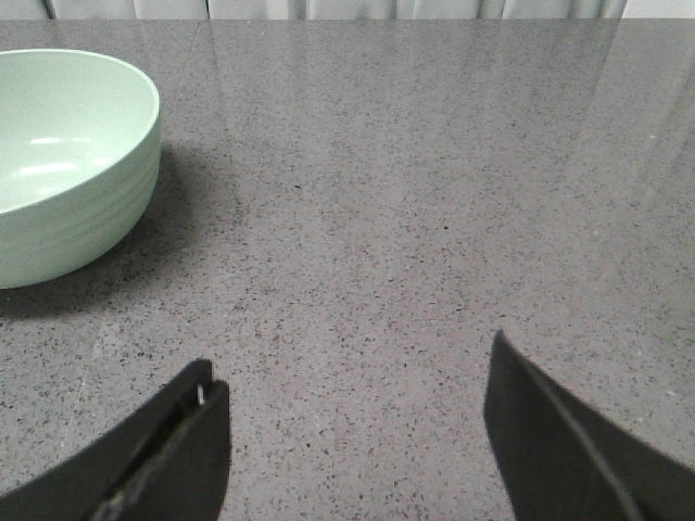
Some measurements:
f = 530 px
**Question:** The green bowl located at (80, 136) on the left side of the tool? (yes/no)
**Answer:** Yes

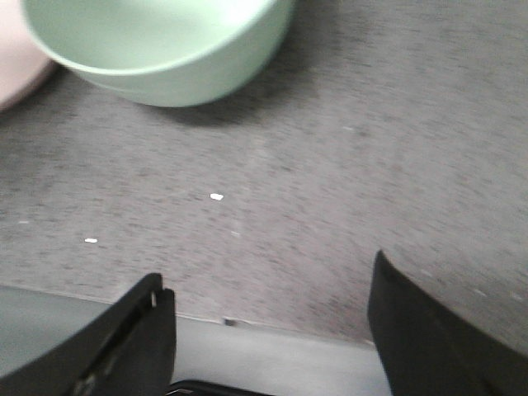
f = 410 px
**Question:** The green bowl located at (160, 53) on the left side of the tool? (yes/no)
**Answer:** Yes

